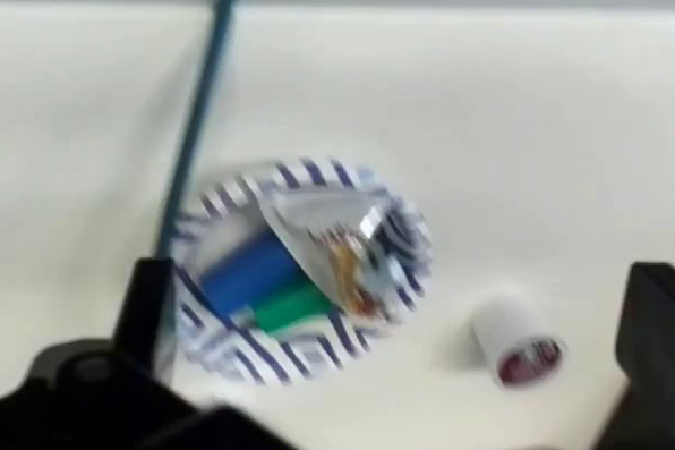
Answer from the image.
**Where would you grab the coffee pod, its left or right side, to pull it out toward the nearest side edge of the image?**
right

**After spinning the image half a turn, is the coffee pod on the right-hand side?**
no

